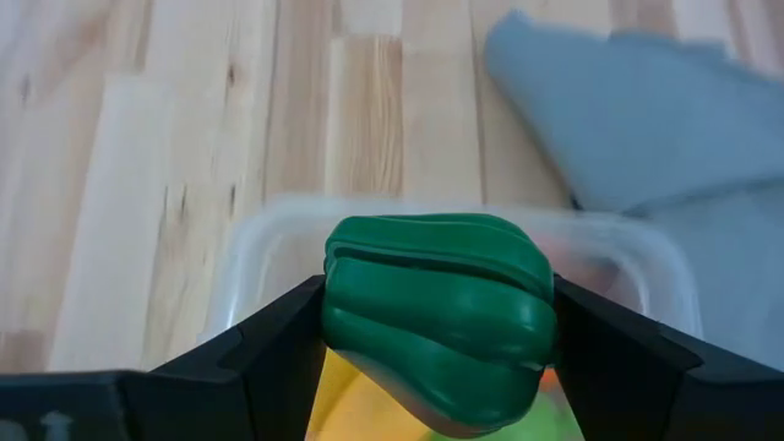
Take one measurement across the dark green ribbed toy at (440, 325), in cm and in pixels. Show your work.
Real size ≈ 4.9 cm
Opposite edges: (324, 325), (555, 325)
Size in the image = 555 - 324 = 231 px
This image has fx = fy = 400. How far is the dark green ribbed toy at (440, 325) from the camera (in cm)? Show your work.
Distance = focal length * real size / size in the image = 400 * 4.9 / 231 = 8.5 cm
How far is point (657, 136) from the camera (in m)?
0.195
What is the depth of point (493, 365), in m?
0.077
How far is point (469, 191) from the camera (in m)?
0.221
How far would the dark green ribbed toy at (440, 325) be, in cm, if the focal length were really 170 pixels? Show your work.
Distance = focal length * real size / size in the image = 170 * 4.9 / 231 = 3.6 cm
